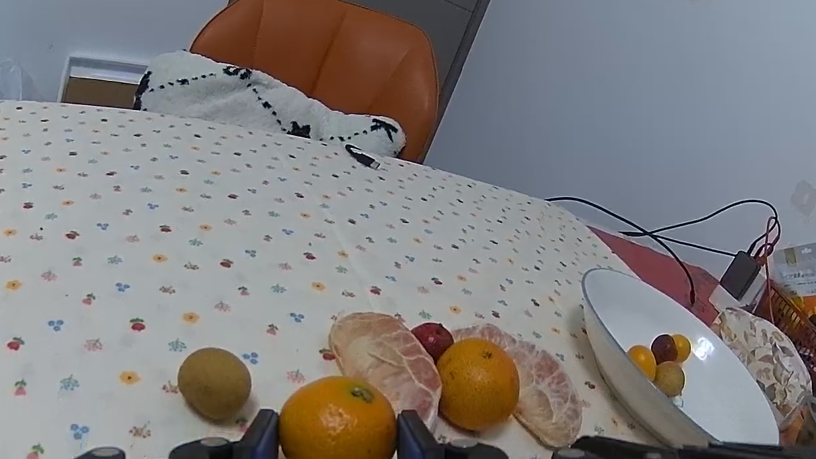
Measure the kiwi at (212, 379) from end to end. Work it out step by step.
Real size ≈ 2.7 cm
Edge pixels: (188, 355), (241, 408)
Size in pixels = √((241 - 188)² + (408 - 355)²) = 75 px
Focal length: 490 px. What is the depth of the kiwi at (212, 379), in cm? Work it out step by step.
Distance = focal length · real size / size in pixels = 490 · 2.7 / 75 = 17.6 cm
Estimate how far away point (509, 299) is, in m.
0.34
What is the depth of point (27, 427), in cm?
14.4
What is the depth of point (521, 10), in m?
1.36
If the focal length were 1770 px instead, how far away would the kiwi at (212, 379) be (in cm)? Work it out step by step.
Distance = focal length · real size / size in pixels = 1770 · 2.7 / 75 = 63.7 cm
